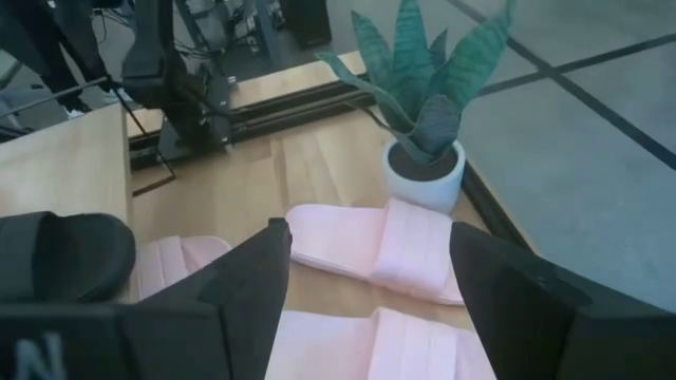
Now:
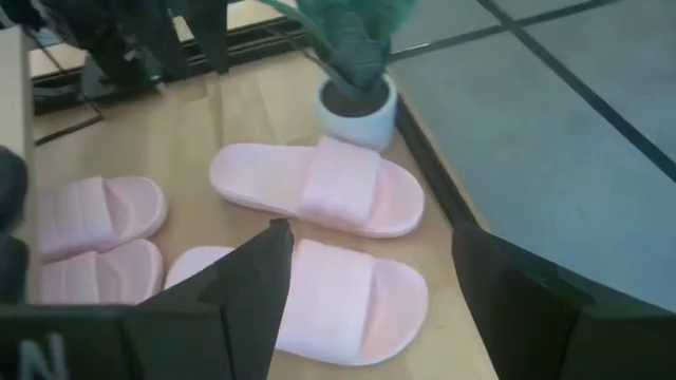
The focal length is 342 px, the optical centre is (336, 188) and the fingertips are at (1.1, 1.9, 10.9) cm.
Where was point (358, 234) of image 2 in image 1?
[434, 302]
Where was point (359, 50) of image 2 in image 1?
[438, 122]
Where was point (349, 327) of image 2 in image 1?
out of view
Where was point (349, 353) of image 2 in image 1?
out of view
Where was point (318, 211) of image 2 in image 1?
[392, 276]
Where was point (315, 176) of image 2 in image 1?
[387, 241]
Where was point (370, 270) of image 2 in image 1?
[454, 341]
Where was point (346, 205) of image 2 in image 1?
[421, 271]
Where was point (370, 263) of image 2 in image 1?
[452, 333]
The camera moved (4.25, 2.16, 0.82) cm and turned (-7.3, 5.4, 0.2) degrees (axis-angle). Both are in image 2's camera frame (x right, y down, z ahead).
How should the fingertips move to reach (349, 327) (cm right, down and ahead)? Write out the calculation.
Match in image 1: out of view, so can't triangulate
Depth by eye ≈ 28.5 cm
Right of the camera = (x - centre x) · depth / focal length = (349 - 336) · 28.5 / 342 = 1.1 cm
Down from the camera = (y - centre y) · depth / focal length = (327 - 188) · 28.5 / 342 = 11.6 cm
Offset = (right, down, depth) - fingertips = (1.1, 11.6, 28.5) - (1.1, 1.9, 10.9) = (0.0, 9.7, 17.6) cm
Between the fingers? no
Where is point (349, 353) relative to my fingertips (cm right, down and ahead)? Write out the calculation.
Match in image 1: out of view, so can't triangulate
Depth by eye ≈ 28.3 cm
Right of the camera = (x - centre x) · depth / focal length = (349 - 336) · 28.3 / 342 = 1.1 cm
Down from the camera = (y - centre y) · depth / focal length = (353 - 188) · 28.3 / 342 = 13.7 cm
Offset = (right, down, depth) - fingertips = (1.1, 13.7, 28.3) - (1.1, 1.9, 10.9) = (0.0, 11.8, 17.4) cm
Between the fingers? no
